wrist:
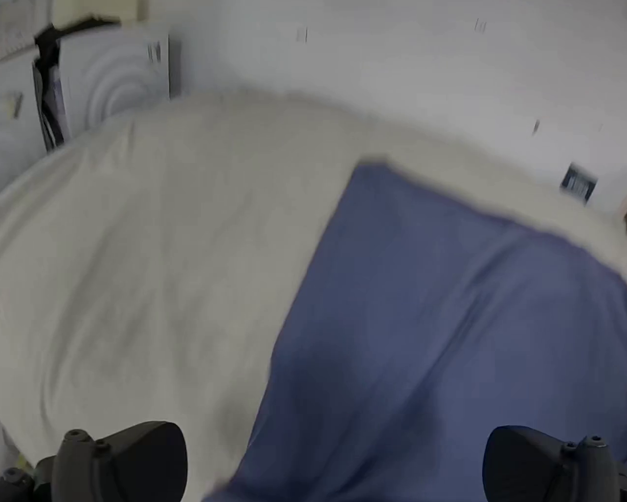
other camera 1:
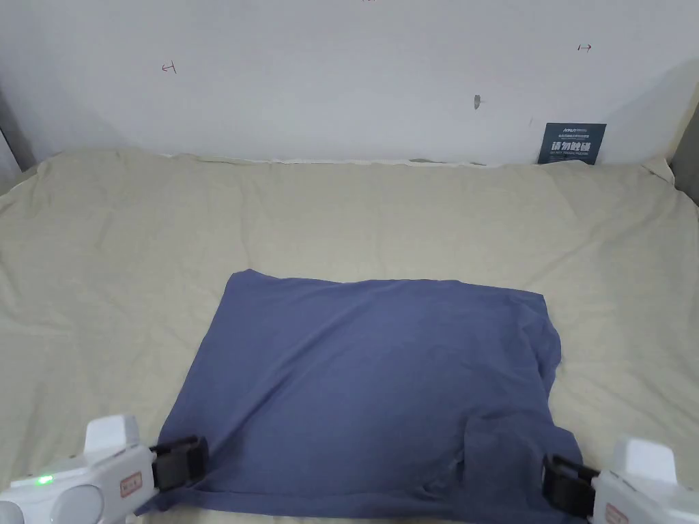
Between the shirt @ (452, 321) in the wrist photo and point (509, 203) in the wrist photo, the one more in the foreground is the shirt @ (452, 321) in the wrist photo.
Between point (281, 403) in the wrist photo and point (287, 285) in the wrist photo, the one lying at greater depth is point (287, 285) in the wrist photo.
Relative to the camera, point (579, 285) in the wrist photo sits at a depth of 30.8 cm.
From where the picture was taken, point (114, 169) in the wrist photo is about 41.5 cm away.
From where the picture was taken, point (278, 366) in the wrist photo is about 20.1 cm away.
